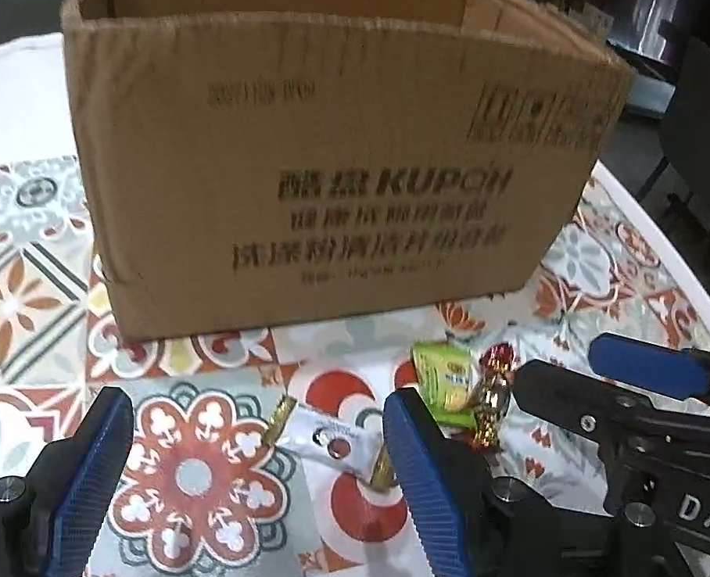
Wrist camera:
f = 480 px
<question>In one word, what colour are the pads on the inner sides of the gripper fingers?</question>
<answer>Blue</answer>
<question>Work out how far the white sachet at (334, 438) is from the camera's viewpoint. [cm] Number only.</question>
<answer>19.3</answer>
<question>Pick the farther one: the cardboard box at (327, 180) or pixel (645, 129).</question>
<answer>pixel (645, 129)</answer>
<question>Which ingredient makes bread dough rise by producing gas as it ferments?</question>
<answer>Yeast</answer>
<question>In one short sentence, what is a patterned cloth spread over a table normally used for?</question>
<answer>It protects and decorates the table.</answer>
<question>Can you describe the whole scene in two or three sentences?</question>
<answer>An open brown box with dark printed lettering stands on a table covered with a colourful patterned cloth. In front of it lie a few small wrapped items that look like sweets. Black gripper parts with blue pads reach in from the bottom and right edges.</answer>
